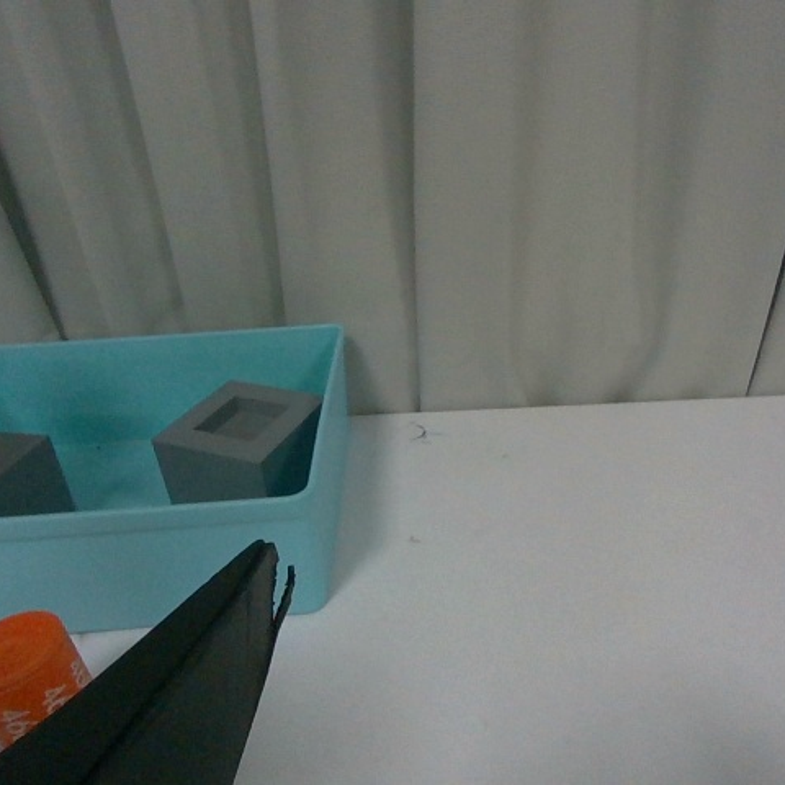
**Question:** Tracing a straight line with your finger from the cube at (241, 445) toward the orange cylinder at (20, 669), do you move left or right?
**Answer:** Left

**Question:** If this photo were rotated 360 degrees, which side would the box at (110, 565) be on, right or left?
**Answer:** Left

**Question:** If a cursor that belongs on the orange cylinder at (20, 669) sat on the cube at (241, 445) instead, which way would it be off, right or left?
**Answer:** Right

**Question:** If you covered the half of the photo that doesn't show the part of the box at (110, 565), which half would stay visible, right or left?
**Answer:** Left

